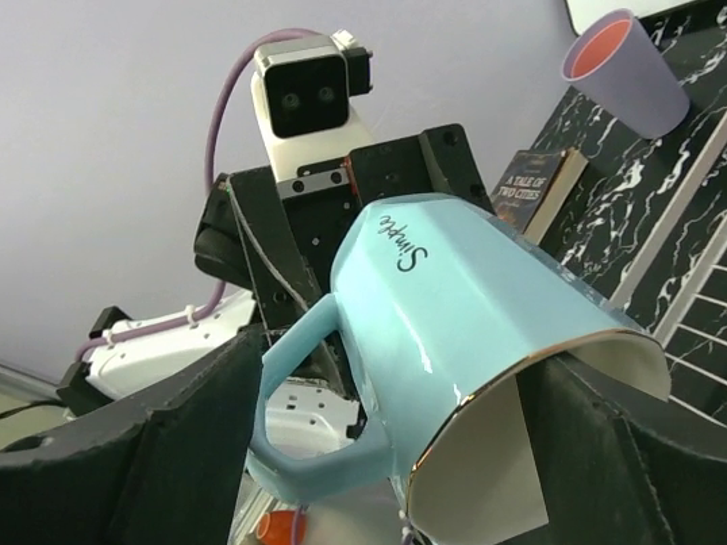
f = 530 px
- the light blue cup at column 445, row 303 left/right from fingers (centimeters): 1.6 right
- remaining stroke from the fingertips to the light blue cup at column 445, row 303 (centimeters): 0.9
